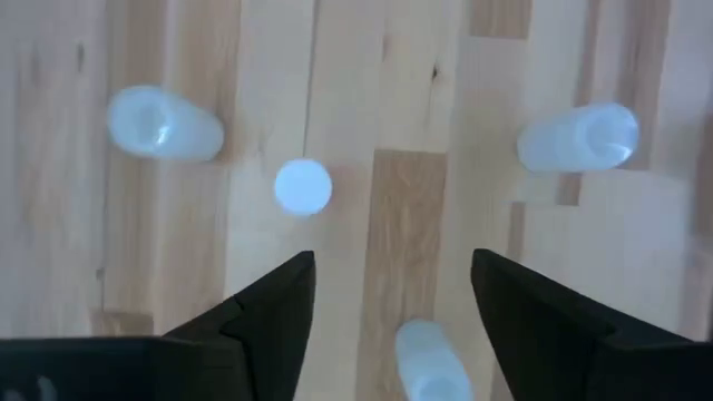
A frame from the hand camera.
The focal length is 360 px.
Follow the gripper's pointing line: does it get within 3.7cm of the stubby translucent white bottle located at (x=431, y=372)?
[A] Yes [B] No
[B] No

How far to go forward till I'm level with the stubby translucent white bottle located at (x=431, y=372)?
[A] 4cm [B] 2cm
[A] 4cm

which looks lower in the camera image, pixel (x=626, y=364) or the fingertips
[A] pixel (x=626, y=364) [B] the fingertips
[A] pixel (x=626, y=364)

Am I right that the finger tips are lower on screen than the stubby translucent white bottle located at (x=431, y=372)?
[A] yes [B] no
[B] no

